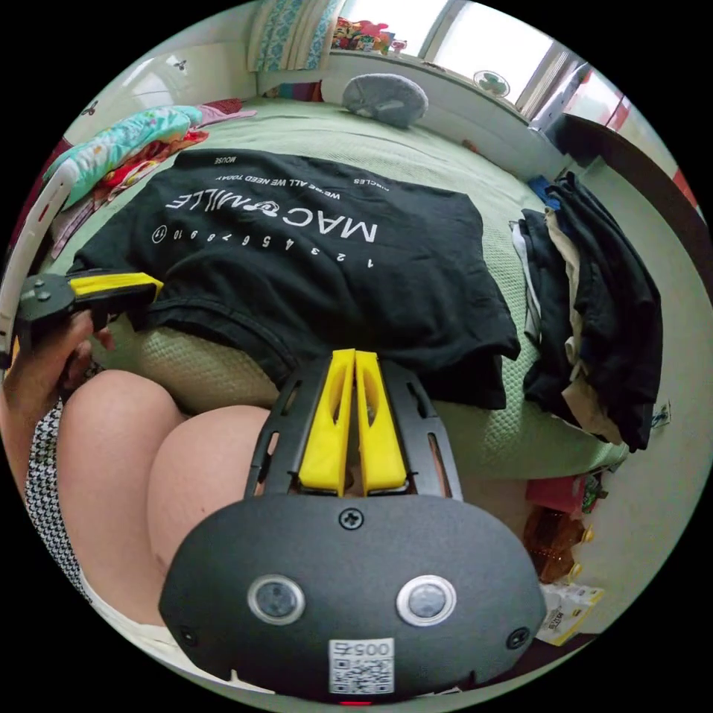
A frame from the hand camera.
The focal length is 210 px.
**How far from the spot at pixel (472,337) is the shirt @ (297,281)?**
Roughly 152 millimeters in a straight line.

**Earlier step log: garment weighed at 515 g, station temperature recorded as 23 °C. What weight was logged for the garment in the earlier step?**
The garment's logged weight was 515 g.

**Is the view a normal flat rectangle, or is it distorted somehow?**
Circular fisheye distortion

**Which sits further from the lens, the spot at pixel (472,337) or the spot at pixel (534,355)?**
The spot at pixel (534,355) is more distant.

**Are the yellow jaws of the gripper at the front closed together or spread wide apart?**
Closed together

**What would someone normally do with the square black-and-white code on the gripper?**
Scan it for information

